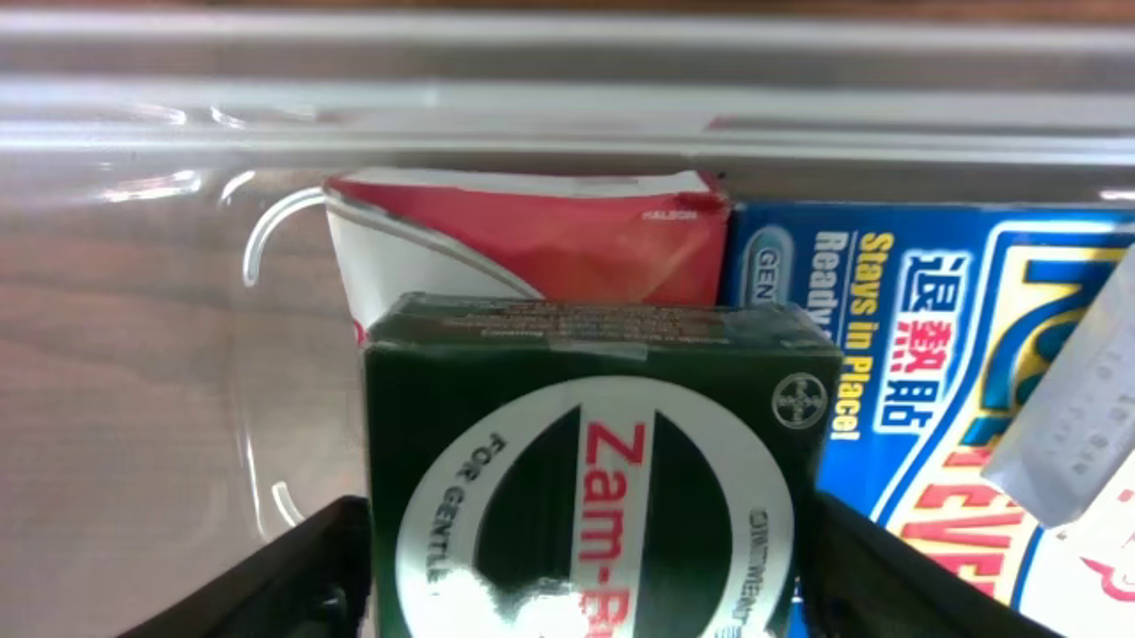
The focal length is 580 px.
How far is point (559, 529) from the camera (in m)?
0.08
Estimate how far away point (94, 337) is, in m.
0.14
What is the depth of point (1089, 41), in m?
0.13
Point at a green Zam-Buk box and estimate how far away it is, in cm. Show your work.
Location: (596, 433)
Edges: (371, 466), (816, 466)
Size in pixels = 816 − 371 = 445 px
Real size ≈ 6.2 cm
Distance = focal length × real size ÷ size in pixels = 580 × 6.2 ÷ 445 = 8.1 cm
